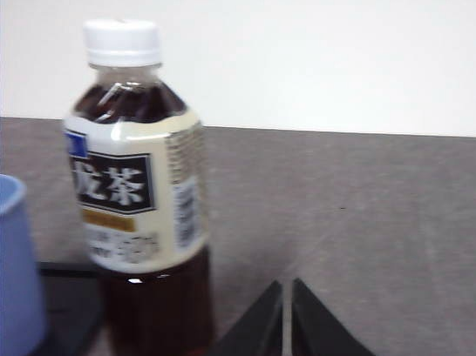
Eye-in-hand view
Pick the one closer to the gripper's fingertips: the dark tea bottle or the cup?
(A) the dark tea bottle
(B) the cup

A

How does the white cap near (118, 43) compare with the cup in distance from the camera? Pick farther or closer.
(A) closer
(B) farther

A

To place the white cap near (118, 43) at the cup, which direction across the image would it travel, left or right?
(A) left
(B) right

A

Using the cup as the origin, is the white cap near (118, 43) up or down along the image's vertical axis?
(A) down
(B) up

B

